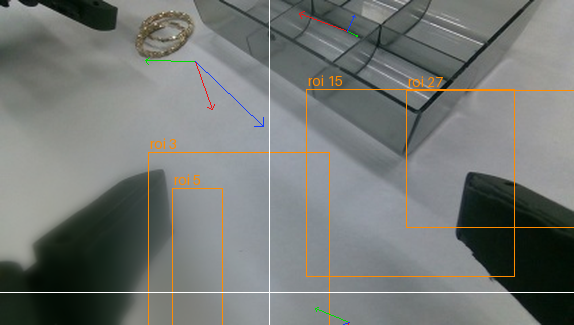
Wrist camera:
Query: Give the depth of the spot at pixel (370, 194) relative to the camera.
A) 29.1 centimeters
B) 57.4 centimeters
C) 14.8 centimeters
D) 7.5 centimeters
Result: C) 14.8 centimeters
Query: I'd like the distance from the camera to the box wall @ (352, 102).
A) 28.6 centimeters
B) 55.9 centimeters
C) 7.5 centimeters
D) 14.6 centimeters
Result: D) 14.6 centimeters
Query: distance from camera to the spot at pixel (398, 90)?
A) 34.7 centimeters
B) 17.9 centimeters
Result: B) 17.9 centimeters
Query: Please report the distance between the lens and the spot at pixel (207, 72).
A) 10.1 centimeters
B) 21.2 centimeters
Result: B) 21.2 centimeters
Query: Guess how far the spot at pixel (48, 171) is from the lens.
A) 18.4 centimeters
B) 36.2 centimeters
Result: A) 18.4 centimeters
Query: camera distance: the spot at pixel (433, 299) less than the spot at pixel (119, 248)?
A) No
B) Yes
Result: A) No
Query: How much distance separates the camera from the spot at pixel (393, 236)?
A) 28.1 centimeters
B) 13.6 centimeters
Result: B) 13.6 centimeters
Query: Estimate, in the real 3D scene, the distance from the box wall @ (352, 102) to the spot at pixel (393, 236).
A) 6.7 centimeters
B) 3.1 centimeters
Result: A) 6.7 centimeters
